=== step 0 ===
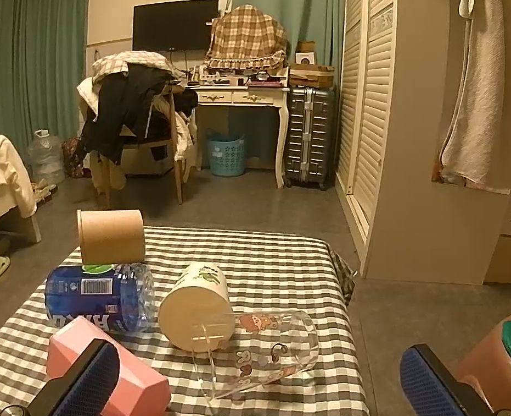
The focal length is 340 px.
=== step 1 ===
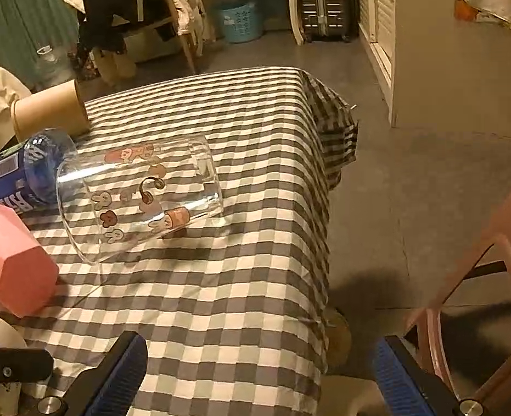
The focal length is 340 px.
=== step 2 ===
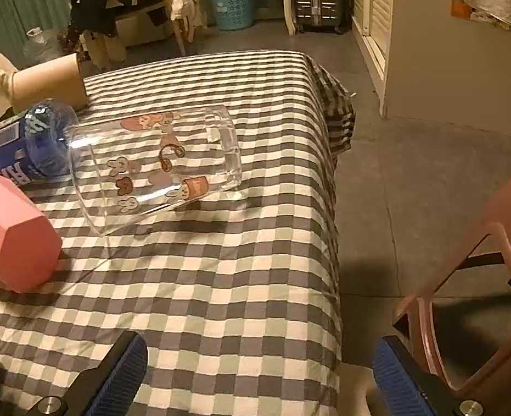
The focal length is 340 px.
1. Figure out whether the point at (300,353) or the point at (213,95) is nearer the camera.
The point at (300,353)
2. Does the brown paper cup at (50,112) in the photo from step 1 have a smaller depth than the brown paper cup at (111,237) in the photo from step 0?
Yes
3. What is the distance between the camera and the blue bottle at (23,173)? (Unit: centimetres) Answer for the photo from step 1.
24.5 cm
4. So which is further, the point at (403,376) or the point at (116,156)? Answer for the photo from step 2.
The point at (116,156)
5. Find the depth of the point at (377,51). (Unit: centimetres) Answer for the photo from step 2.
142.5 cm
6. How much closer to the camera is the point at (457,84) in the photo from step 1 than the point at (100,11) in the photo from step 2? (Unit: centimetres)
28.9 cm
